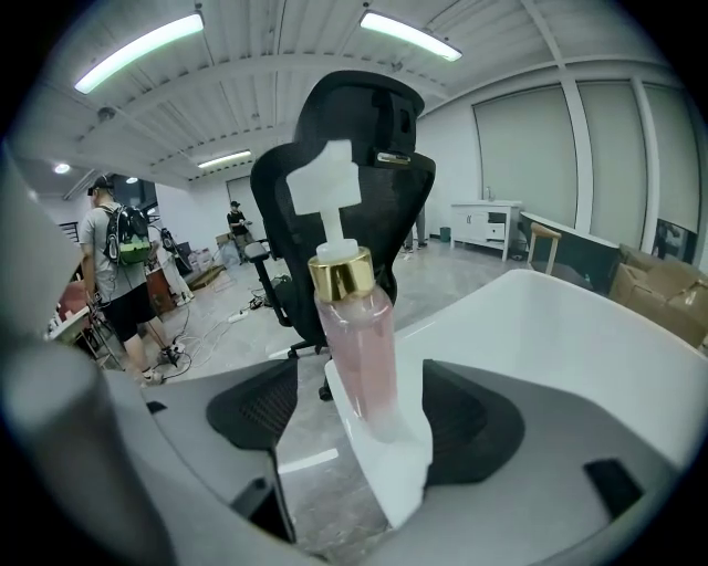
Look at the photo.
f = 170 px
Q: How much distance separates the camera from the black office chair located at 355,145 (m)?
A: It's 0.26 metres away.
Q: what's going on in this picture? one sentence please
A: a gripper's wide-angle camera shows a pink pump bottle with a gold collar between its jaws, with a black office chair, a white table and a few people in a cluttered room behind it.
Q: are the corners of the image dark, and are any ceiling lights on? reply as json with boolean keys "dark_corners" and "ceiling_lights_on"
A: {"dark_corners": true, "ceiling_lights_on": true}
